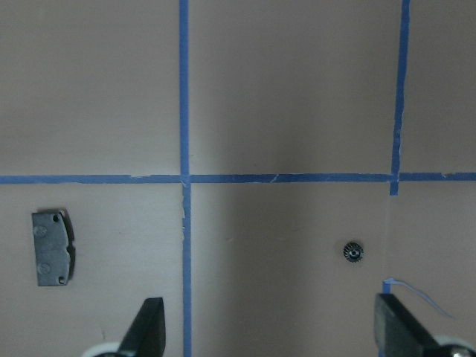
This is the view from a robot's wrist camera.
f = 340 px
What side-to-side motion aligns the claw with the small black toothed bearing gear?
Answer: Roughly 118 millimeters to the right.
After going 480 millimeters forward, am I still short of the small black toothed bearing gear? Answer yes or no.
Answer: No
